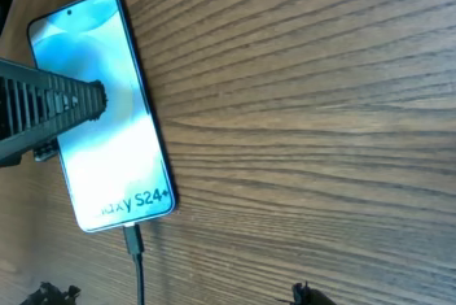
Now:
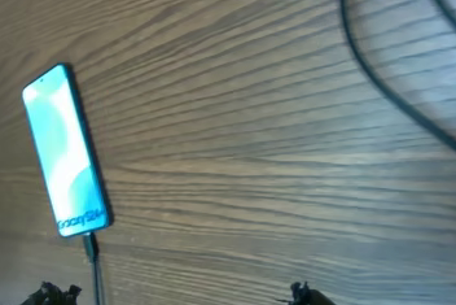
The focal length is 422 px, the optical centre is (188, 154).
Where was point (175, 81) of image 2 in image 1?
out of view
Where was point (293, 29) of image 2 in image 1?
out of view
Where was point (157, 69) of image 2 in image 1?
out of view
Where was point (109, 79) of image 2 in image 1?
[157, 4]
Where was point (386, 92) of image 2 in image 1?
out of view
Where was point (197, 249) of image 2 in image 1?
[282, 237]
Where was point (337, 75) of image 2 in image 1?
out of view
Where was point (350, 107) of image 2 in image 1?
out of view
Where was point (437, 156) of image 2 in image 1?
out of view
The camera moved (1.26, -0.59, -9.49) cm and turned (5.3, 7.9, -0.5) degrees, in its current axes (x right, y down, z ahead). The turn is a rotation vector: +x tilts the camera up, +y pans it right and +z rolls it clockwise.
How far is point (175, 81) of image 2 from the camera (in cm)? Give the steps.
Match in image 1: out of view, so can't triangulate
Depth ≈ 32.7 cm
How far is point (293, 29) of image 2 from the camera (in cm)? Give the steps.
Match in image 1: out of view, so can't triangulate
Depth ≈ 27.0 cm
